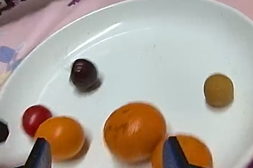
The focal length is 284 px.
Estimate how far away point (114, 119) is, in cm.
19.7
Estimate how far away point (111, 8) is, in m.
0.33
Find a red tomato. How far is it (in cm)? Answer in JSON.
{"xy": [36, 119], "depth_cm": 23.7}
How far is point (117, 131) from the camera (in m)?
0.19
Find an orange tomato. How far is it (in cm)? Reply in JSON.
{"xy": [61, 138], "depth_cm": 20.8}
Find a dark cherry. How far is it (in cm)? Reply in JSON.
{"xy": [84, 74], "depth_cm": 26.6}
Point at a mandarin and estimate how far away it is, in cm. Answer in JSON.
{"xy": [134, 131], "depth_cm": 18.3}
